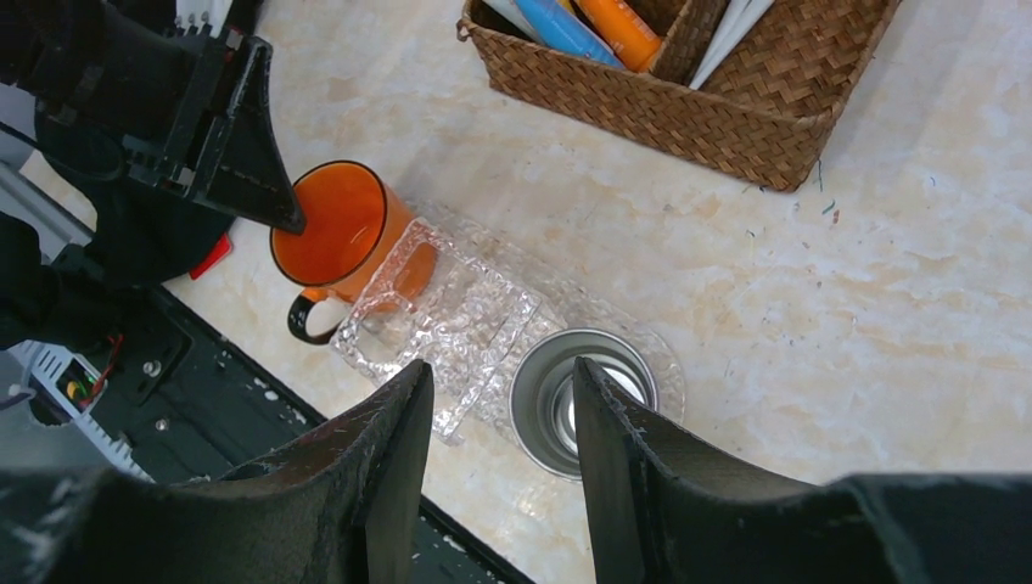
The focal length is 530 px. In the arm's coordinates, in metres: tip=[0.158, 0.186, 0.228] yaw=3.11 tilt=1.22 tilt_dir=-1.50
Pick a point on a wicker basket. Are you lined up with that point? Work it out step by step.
Wicker basket: at (750, 124)
Going straight down, the gripper lands at: (590, 431)
Offset right in the image ≈ 0.111 m
Offset up in the image ≈ 0.170 m
Image right, in the arm's axes = (cos(yaw), sin(yaw)) = (cos(3.11), sin(3.11)) = (-1.000, 0.032)
Image up, in the arm's axes = (-sin(yaw), cos(yaw)) = (-0.032, -1.000)
Move = offset right × image right + offset up × image up = 0.111 × (-1.000, 0.032) + 0.170 × (-0.032, -1.000) = (-0.116, -0.166) m
Goal = tip + move = (0.158, 0.186) + (-0.116, -0.166) = (0.042, 0.020) m
Distance to move = √((-0.116)² + (-0.166)²) = 0.203 m
Lined up (within 0.02 m)? 0.203 ≥ 0.02, so no
